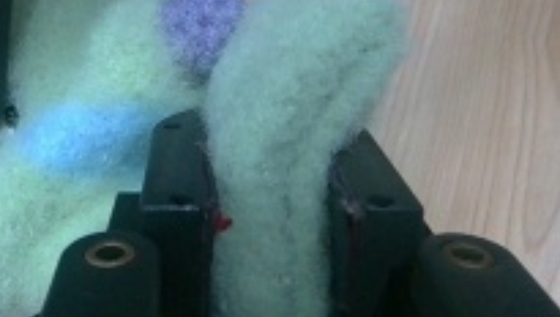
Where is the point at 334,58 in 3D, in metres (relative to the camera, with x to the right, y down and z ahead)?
(0.008, -0.014, 0.087)

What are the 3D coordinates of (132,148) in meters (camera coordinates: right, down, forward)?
(-0.023, -0.001, 0.090)

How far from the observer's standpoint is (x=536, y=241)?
21.9cm

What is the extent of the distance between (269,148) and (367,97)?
1.8cm

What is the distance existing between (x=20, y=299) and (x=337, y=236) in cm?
4.7

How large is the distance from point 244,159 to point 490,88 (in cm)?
18.4

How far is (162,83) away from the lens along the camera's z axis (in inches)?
3.65

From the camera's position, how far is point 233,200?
83 mm

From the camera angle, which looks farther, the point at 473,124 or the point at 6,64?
the point at 473,124

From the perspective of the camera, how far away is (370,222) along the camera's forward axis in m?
0.075

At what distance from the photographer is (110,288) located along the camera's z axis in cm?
6.1

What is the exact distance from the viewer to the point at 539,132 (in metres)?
0.232

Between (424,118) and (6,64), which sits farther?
(424,118)

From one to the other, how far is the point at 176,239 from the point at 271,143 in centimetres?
2.0

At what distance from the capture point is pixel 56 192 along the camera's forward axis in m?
0.085

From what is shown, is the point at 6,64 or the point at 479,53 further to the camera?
the point at 479,53

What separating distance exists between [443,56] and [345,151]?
0.178 metres

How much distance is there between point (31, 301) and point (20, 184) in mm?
18

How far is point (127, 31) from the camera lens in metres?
0.093

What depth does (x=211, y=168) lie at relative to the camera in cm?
8.4

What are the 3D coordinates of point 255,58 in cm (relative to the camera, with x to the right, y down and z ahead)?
(-0.4, -1.5, 8.8)
